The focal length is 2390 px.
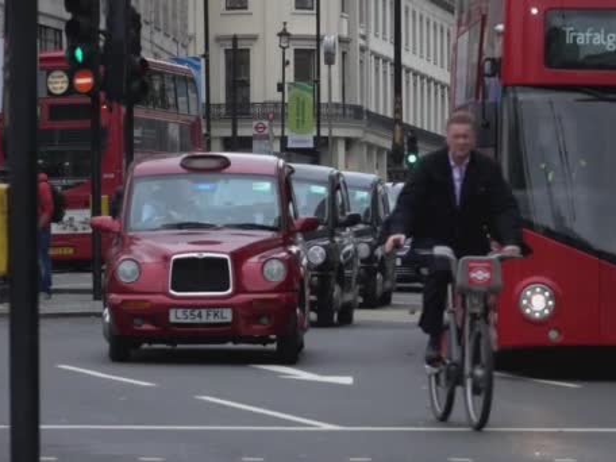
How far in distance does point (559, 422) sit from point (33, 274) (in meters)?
7.06

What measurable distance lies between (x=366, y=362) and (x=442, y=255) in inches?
238

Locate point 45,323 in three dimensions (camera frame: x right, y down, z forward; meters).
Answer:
(-2.82, 0.99, 25.60)

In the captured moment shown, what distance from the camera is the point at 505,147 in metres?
17.8

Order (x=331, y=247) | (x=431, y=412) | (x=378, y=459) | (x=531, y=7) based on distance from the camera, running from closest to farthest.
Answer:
(x=378, y=459), (x=431, y=412), (x=531, y=7), (x=331, y=247)

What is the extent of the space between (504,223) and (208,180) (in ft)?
21.4

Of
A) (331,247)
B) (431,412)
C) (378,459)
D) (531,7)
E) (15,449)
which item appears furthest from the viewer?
(331,247)

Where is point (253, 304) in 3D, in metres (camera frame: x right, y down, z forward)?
(-0.43, 0.58, 18.73)

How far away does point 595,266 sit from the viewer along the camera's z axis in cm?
1753

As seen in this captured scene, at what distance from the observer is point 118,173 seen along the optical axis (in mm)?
43362

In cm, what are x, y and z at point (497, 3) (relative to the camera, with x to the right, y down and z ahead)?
(145, -174, 1829)

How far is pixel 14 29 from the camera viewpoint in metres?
7.92

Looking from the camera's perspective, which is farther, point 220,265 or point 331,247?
point 331,247

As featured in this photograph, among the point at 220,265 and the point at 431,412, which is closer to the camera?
the point at 431,412

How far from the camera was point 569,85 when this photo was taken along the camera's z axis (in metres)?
17.8

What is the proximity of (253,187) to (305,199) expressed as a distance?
6475 mm

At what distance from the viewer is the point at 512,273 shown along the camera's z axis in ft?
57.8

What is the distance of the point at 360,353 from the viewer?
21.0m

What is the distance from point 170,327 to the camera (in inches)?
738

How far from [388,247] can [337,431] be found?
1.10 metres

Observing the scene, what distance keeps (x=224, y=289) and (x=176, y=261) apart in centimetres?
44

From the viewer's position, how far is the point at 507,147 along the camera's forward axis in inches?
699
